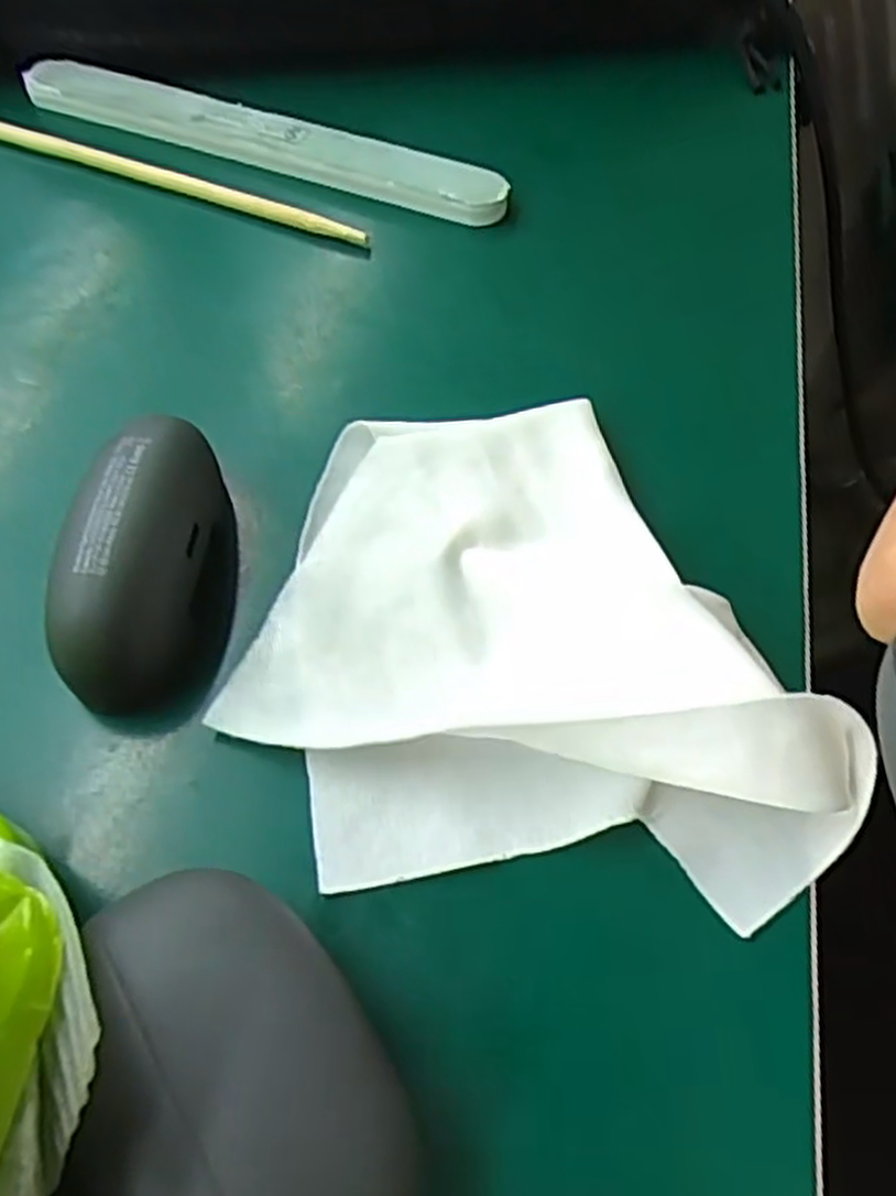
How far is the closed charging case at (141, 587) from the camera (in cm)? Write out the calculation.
Endpoints: (172, 416), (119, 724)
True size ≈ 6.7 cm
Apparent size = √((172 - 119)² + (724 - 416)²) = 313 px
Focal length ≈ 880 px
Depth = focal length · true size / apparent size = 880 · 6.7 / 313 = 18.8 cm
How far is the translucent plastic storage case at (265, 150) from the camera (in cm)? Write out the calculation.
Endpoints: (23, 77), (507, 206)
True size ≈ 16.4 cm
Apparent size = √((507 - 23)² + (206 - 77)²) = 501 px
Depth = focal length · true size / apparent size = 880 · 16.4 / 501 = 28.8 cm
